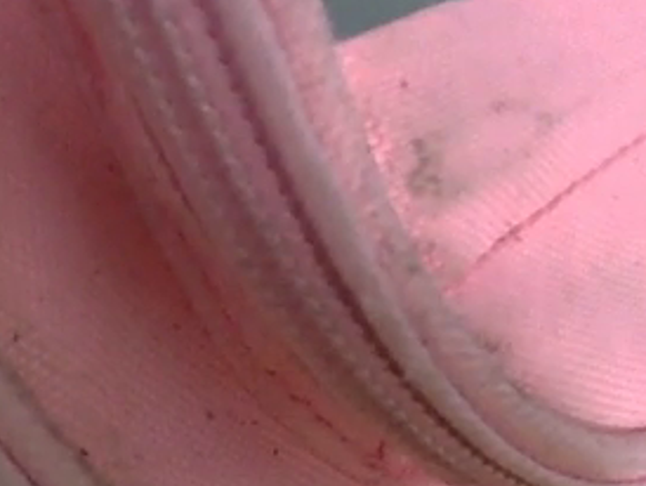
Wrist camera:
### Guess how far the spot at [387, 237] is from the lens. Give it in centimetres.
6.9

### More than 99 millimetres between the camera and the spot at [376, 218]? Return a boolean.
false

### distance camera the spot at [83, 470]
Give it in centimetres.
6.3

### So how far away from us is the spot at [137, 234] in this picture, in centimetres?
6.8

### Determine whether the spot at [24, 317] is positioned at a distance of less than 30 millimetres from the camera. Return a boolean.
false

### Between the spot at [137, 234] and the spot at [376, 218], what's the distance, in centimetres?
1.7

